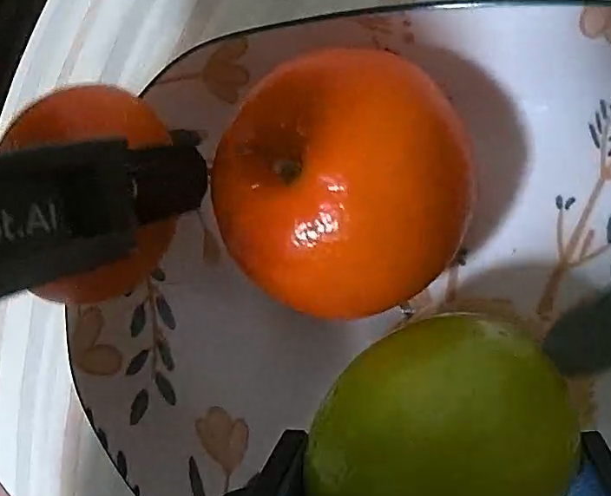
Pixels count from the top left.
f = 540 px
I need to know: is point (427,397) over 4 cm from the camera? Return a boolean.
True
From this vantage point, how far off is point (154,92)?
I'd say 16.9 cm.
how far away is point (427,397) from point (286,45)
10.4 cm
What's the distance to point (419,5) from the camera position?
Roughly 12.5 cm from the viewpoint.
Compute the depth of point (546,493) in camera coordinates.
Maybe 8.3 cm.
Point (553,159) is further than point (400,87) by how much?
by 2.1 cm
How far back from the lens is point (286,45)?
Roughly 14.6 cm from the viewpoint.
